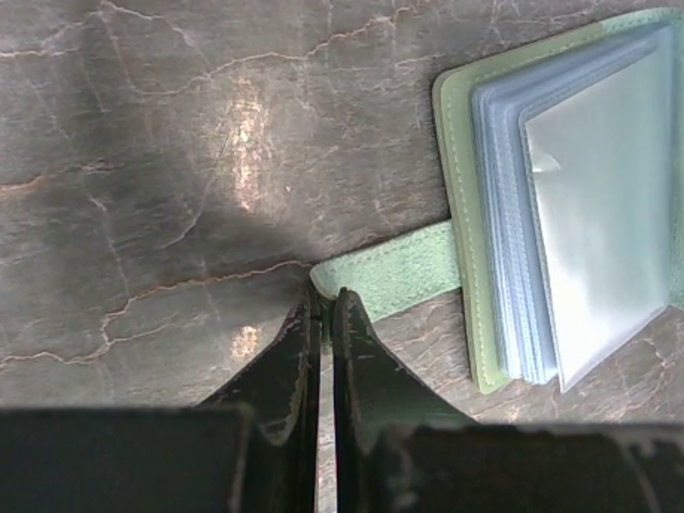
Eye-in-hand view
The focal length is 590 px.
How far into the scene is the card holder located at 596,194, counting from the camera?
Answer:
0.163 meters
Camera distance of the spot at pixel 584,301?
Answer:
0.175 meters
how far away is the spot at pixel 474,32 from the camera in this shot
Answer:
0.148 meters
So is the spot at pixel 350,208 further from the camera than 0.3 meters, would you say?
Answer:
Nope
Work out how far the spot at pixel 114,90 is from the camera's viewpoint.
Answer:
0.117 meters
Which is nearer in depth, the spot at pixel 210,221 or the spot at pixel 599,33?
Answer:
The spot at pixel 210,221
From where this photo was taken, how far away is the spot at pixel 234,349?
Answer:
0.151 meters
